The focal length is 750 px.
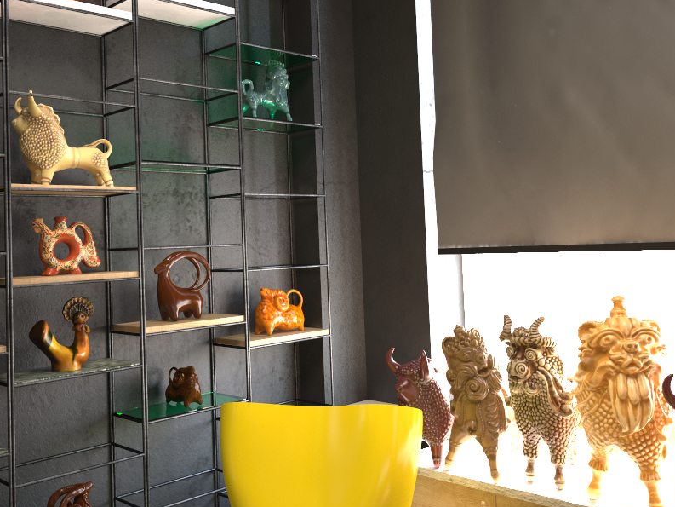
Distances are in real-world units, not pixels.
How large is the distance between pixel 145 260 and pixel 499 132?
1.64m

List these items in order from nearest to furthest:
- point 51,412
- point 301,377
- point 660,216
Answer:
point 660,216, point 51,412, point 301,377

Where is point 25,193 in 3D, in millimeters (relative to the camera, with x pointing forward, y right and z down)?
(2861, -1171, -229)

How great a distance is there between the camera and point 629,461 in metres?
2.75

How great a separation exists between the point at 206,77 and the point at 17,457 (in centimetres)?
177

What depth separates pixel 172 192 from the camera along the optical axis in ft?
11.1

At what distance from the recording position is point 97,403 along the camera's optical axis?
312cm

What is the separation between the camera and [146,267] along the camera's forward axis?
328cm

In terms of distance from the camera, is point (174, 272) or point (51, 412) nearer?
point (51, 412)

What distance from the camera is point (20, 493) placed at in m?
2.91

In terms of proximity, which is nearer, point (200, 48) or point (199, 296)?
point (199, 296)

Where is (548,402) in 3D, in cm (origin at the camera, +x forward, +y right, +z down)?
(249, 69, 49)

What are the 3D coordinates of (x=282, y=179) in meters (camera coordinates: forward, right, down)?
(3.81, -0.28, -0.38)

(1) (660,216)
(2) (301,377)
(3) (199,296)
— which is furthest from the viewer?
(2) (301,377)

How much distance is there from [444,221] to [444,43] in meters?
0.84

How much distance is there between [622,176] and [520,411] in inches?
39.7

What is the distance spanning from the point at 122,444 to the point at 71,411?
0.28 meters

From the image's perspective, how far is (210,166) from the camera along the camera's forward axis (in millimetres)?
3184

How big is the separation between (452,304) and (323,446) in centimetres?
157

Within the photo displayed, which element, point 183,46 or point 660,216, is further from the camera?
point 183,46

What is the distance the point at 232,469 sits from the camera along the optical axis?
7.71ft

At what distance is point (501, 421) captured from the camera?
269cm

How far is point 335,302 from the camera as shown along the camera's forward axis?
3.80m
